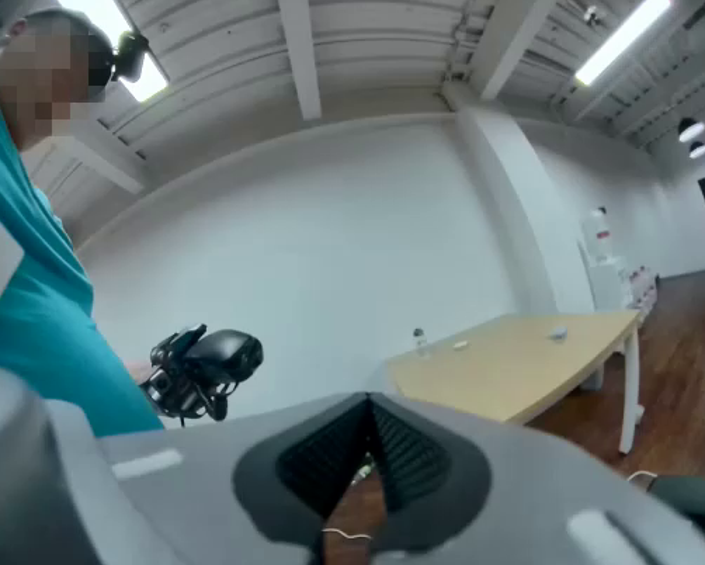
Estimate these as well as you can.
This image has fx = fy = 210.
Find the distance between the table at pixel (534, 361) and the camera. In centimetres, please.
I'd estimate 52.1 centimetres.
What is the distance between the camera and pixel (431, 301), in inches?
Pixel (431, 301) sits about 51.4 inches away.
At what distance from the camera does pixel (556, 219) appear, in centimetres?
Maybe 116.6 centimetres.
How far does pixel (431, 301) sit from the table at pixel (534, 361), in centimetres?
I'd say 79.8 centimetres.
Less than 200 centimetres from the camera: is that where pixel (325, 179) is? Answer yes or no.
yes
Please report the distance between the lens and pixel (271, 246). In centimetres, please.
135.9 centimetres, roughly.
